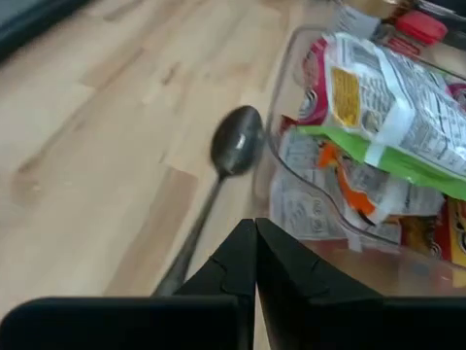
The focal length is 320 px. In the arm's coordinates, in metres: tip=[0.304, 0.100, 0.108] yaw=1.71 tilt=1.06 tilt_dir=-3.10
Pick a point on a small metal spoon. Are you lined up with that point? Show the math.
Small metal spoon: at (229, 154)
Going straight down, the gripper lands at: (213, 328)
Error right in the image ≈ 0.007 m
Error up in the image ≈ 0.139 m
Image right, in the arm's axes = (cos(yaw), sin(yaw)) = (cos(1.71), sin(1.71)) = (-0.139, 0.990)
Image up, in the arm's axes = (-sin(yaw), cos(yaw)) = (-0.990, -0.139)
Move = error right × image right + error up × image up = 0.007 × (-0.139, 0.990) + 0.139 × (-0.990, -0.139) = (-0.139, -0.012) m
New position = tip + move = (0.304, 0.100) + (-0.139, -0.012) = (0.165, 0.088) m
Distance to move = √((-0.139)² + (-0.012)²) = 0.140 m
Lined up (within 0.02 m)? 0.140 ≥ 0.02, so no
